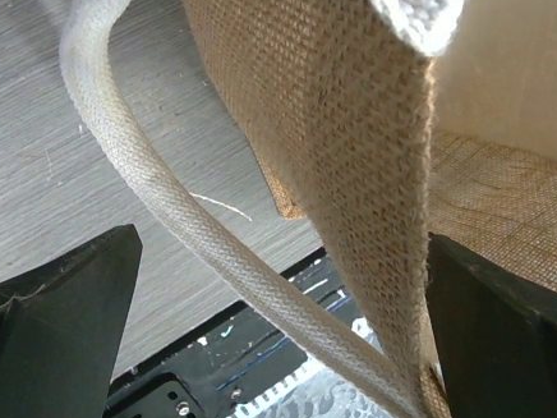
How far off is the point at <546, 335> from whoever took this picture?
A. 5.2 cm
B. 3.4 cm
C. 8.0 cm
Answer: C. 8.0 cm
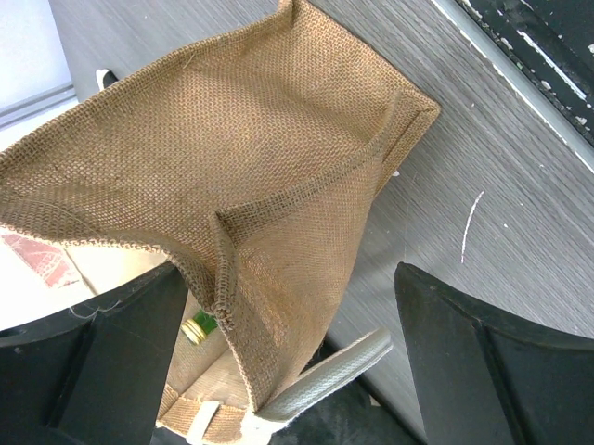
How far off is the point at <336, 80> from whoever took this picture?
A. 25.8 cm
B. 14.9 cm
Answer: A. 25.8 cm
